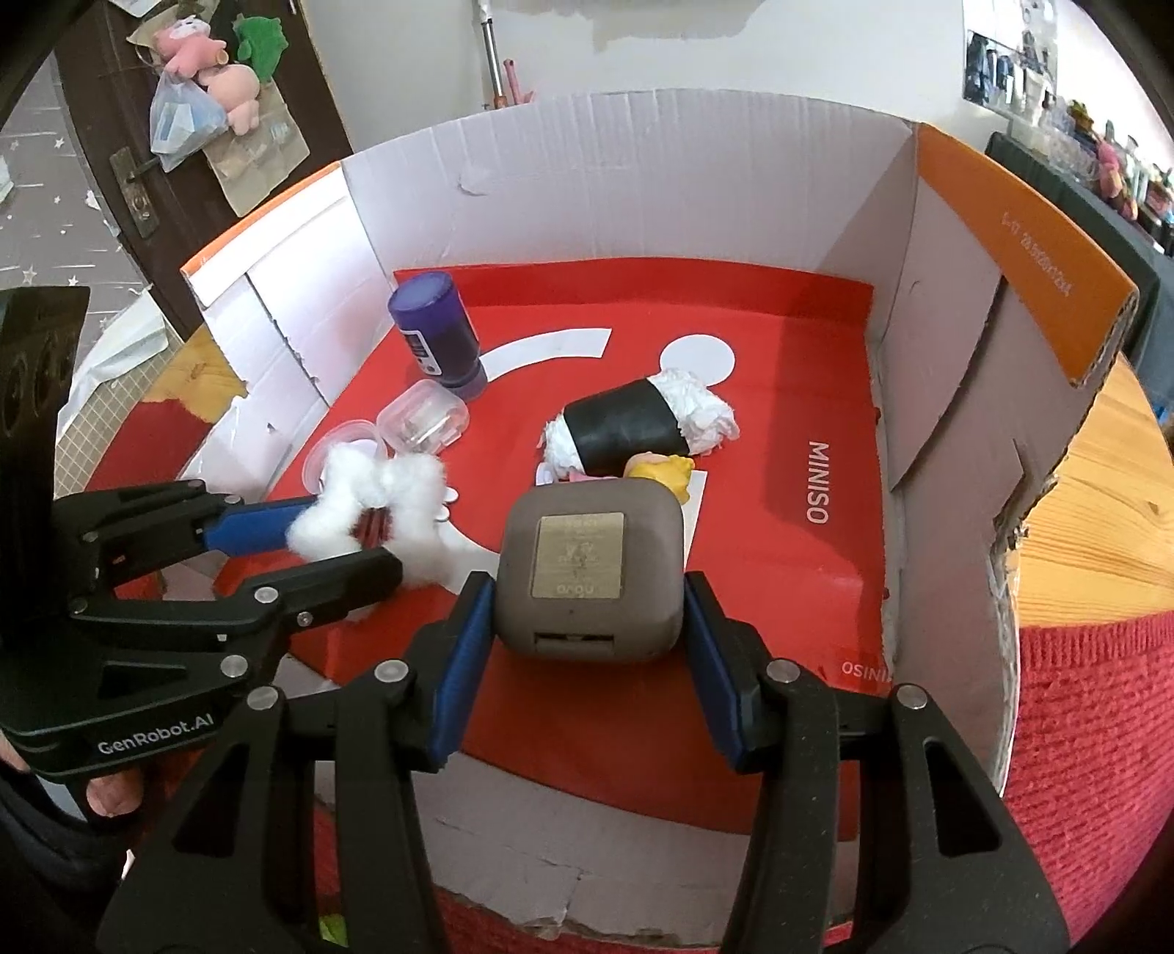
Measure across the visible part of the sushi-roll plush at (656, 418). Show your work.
Actual span ≈ 6.2 cm
Opposite edges: (544, 448), (724, 401)
Span in pixels = sqrt((724 - 544)^2 + (448 - 401)^2) = 186 px
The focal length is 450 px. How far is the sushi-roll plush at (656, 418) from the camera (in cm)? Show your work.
Depth = focal length * actual span / span in pixels = 450 * 6.2 / 186 = 15.0 cm
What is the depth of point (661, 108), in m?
0.133
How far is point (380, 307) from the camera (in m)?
0.238
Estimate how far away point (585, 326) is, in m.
0.210
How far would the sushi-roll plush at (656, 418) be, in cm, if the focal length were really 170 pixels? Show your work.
Depth = focal length * actual span / span in pixels = 170 * 6.2 / 186 = 5.7 cm
